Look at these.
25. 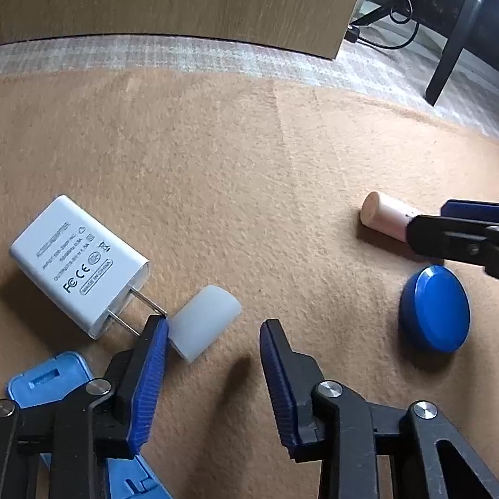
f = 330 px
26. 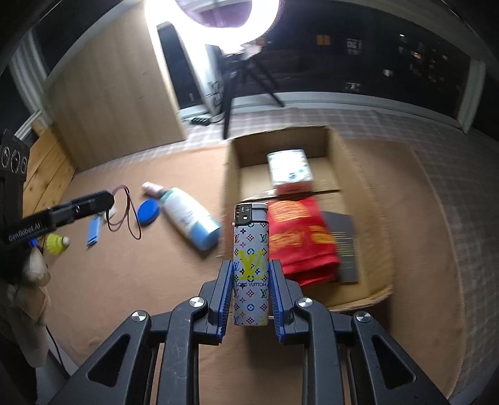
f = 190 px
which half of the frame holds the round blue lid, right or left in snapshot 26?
Left
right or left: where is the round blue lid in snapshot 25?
Right
